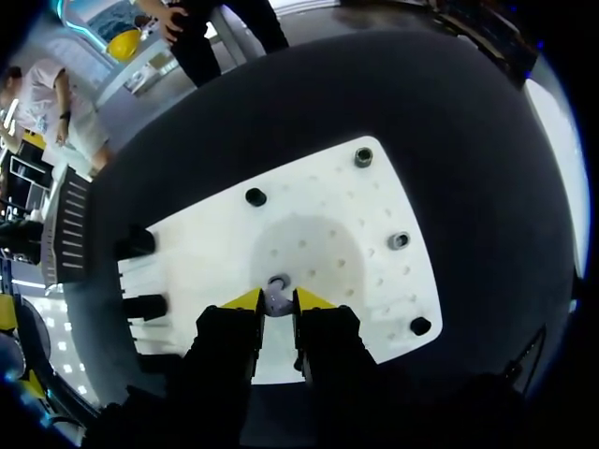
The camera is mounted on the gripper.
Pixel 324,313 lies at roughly 82 mm from the camera.
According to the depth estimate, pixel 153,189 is 183 mm from the camera.
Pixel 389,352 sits 97 mm from the camera.
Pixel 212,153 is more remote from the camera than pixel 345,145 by 33 mm.
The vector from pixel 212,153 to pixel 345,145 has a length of 118 mm.
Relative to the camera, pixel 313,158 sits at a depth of 140 mm.
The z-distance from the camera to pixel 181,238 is 154 mm.
